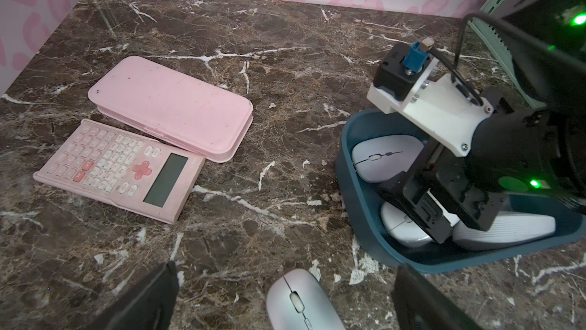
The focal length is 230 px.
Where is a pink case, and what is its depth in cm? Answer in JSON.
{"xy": [181, 109], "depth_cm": 28.8}
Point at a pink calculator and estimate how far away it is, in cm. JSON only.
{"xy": [112, 165], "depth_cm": 25.5}
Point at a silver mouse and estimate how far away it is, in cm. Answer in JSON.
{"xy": [303, 316], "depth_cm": 19.8}
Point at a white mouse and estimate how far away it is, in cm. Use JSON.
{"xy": [383, 157], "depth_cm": 28.6}
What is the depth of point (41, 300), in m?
0.20
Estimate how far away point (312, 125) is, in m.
0.34
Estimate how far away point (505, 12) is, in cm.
11.9
